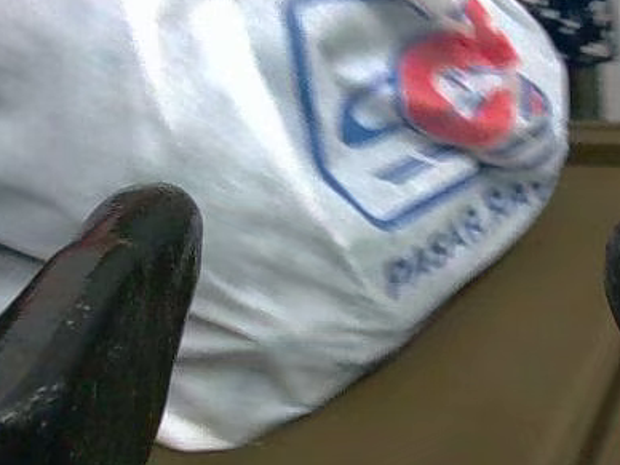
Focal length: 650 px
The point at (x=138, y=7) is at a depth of 21.9 centimetres.
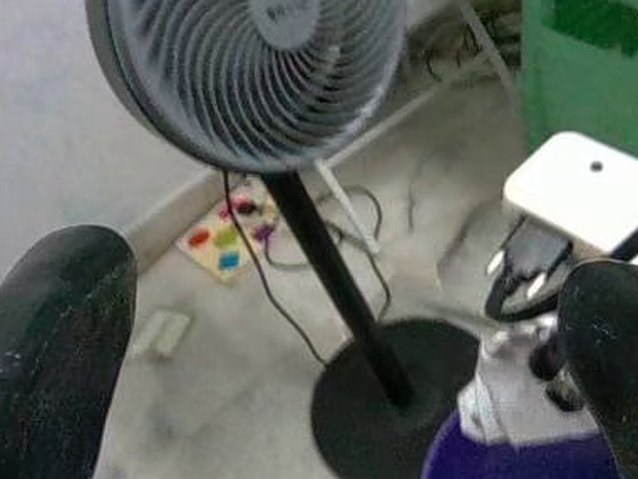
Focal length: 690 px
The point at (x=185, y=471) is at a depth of 105.1 centimetres.
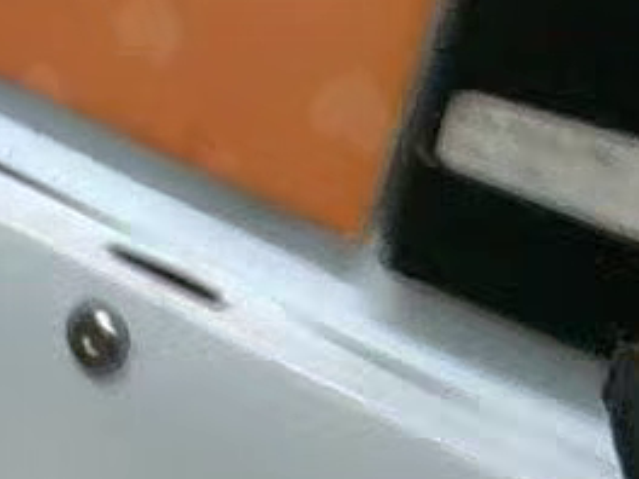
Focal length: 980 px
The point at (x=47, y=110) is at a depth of 28.4 centimetres.
